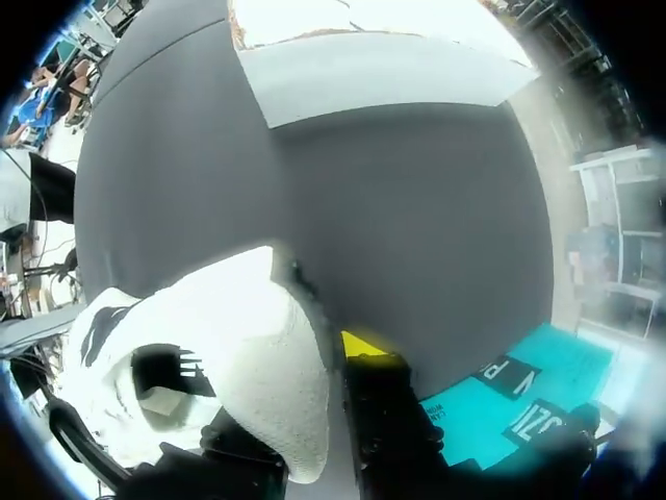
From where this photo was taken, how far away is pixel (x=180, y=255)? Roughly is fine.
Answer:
That's 18 centimeters.
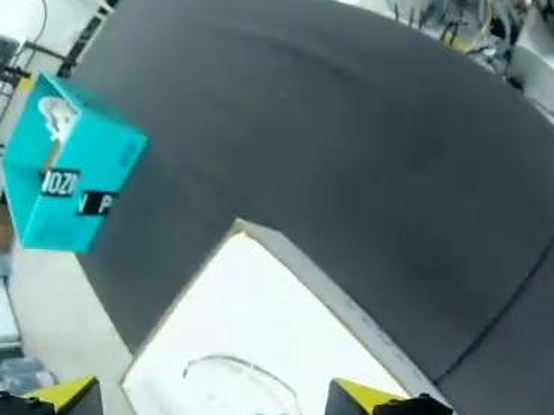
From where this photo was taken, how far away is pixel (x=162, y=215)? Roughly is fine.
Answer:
That's 50 centimeters.
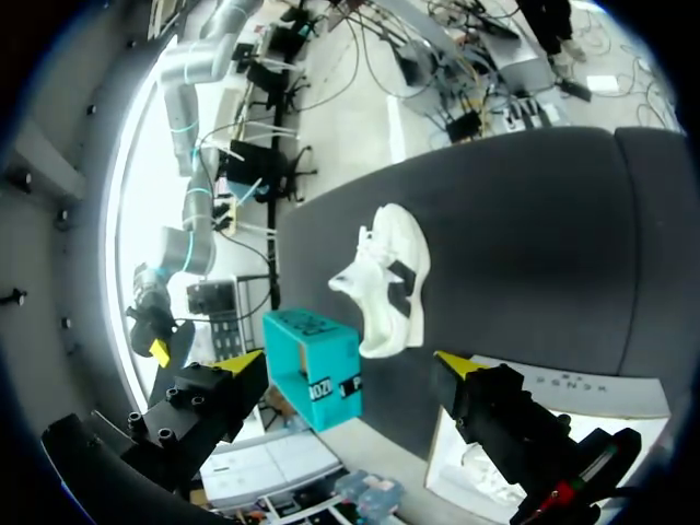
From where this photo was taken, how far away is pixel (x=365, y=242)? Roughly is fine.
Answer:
That's 41 centimeters.
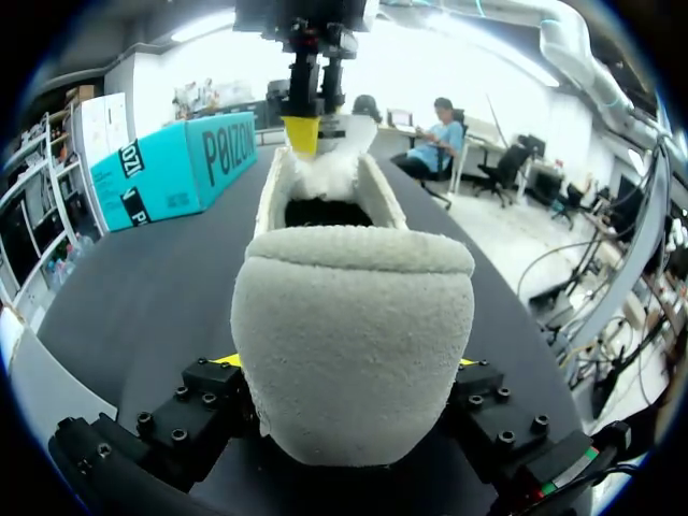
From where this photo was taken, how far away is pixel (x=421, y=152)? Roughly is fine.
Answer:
That's 181 centimeters.
